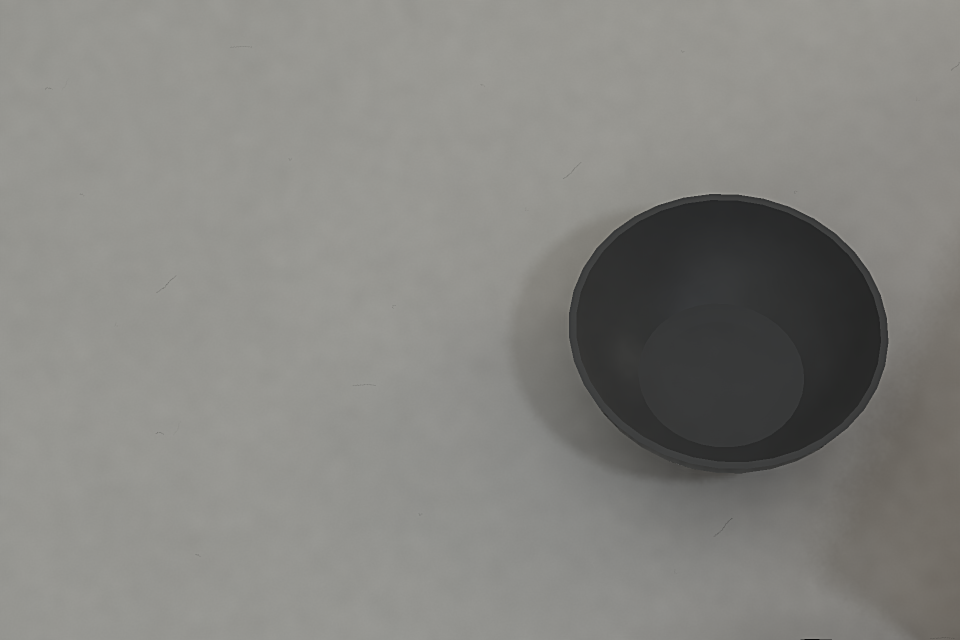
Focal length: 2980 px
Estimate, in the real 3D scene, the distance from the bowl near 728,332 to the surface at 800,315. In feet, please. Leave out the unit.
0.1
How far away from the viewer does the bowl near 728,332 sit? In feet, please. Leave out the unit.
4.1
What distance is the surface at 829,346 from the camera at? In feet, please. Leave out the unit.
4.0
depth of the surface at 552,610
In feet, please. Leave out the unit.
3.9
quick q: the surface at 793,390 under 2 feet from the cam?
no
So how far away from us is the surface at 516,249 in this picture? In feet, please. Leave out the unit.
4.2
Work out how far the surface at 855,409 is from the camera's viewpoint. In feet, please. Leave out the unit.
3.9
